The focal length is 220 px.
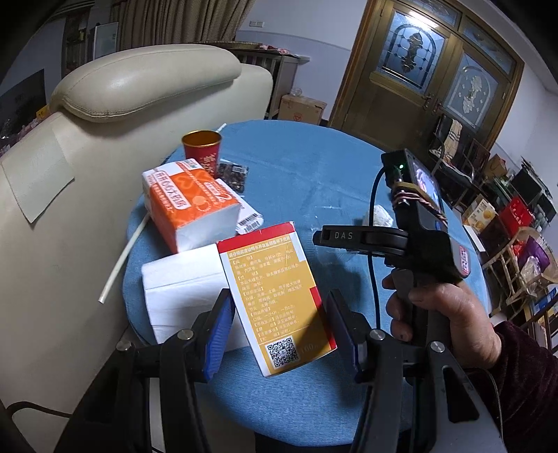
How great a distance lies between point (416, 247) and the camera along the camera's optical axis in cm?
12.8

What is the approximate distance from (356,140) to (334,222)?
0.518 m

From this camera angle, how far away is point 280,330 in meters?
0.105

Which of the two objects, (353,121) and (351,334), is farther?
(353,121)

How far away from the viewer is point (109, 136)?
242 mm

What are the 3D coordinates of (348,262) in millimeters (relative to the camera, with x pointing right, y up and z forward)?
(106, -35, 312)

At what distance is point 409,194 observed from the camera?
0.144 meters

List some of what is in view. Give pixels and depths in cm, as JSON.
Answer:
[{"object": "cream sofa", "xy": [122, 90], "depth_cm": 20.2}, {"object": "round blue table", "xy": [314, 174], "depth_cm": 45.6}]

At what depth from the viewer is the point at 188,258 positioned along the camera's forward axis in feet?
0.726

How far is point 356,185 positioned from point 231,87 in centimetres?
46.8

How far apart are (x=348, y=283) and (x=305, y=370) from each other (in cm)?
13.7

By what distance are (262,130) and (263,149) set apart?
12.8 cm

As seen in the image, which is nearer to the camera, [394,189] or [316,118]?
[394,189]

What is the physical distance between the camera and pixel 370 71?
1718 mm

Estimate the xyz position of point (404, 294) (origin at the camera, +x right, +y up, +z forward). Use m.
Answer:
(0.109, -0.048, 0.160)

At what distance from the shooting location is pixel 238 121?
2.168 ft

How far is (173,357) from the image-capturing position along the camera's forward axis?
0.062m

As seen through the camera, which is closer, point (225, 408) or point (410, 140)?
point (225, 408)
